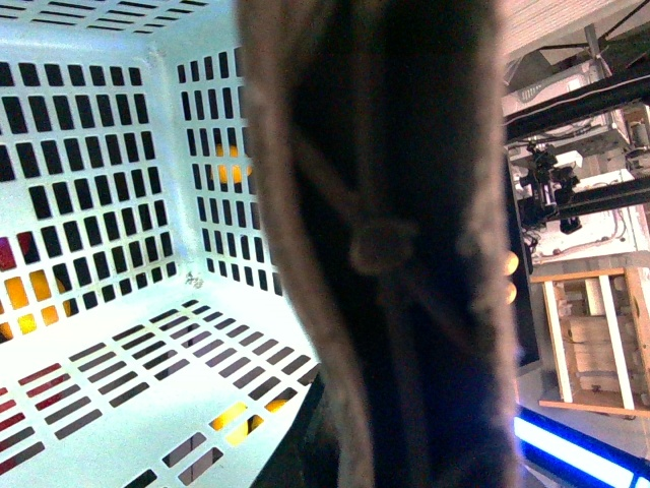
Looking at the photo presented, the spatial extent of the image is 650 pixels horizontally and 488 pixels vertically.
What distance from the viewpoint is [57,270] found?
0.280 m

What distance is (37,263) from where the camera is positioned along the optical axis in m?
0.270

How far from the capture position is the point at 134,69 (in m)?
0.291

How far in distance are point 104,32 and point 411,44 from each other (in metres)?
0.260

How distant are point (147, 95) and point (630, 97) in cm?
89.7

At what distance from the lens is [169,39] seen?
0.277 m

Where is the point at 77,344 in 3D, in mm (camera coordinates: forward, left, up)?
(293, 180, -69)

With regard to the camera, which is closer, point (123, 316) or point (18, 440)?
point (18, 440)

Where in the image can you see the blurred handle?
(386,244)

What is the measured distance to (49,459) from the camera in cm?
21.6

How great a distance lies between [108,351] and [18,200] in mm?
116

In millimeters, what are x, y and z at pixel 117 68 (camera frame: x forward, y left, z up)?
(283, 146, 127)

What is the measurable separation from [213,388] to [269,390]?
37 mm

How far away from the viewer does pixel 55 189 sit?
26.7 centimetres

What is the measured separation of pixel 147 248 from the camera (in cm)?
32.5

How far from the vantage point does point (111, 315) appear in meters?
0.309
